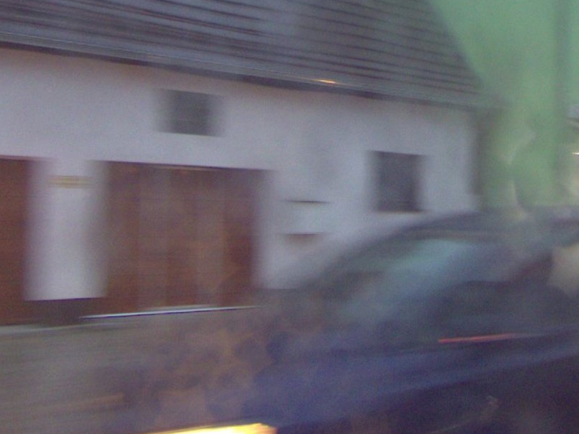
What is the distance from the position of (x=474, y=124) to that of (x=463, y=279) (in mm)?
10798

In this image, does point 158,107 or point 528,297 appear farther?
point 158,107

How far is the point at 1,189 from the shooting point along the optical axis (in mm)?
9810

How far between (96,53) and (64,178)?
1.68 m

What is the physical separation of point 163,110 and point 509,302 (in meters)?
7.91

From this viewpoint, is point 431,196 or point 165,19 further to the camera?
point 431,196

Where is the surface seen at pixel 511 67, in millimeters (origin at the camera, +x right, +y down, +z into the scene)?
(4155, -2708, 12603)

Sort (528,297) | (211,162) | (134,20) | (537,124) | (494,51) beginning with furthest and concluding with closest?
1. (494,51)
2. (537,124)
3. (211,162)
4. (134,20)
5. (528,297)

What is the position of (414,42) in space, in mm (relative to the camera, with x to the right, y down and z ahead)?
(2413, -3251, 13329)

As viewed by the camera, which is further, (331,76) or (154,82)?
(331,76)

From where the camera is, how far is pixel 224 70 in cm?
1082

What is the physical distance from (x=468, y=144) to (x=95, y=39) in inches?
272

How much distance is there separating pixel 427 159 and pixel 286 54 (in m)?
3.21

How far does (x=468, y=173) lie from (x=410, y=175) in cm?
131

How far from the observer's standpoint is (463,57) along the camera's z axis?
44.8ft

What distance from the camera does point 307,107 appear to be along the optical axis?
37.4 feet

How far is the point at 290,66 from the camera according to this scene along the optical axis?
10917 mm

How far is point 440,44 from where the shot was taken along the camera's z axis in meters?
13.8

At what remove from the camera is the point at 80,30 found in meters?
9.66

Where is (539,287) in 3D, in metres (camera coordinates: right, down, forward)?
(1.26, 0.34, 3.39)

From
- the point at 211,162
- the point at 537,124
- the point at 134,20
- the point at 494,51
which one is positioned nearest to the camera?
the point at 134,20

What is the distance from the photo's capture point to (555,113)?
12.2 meters

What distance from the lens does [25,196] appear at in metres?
9.92
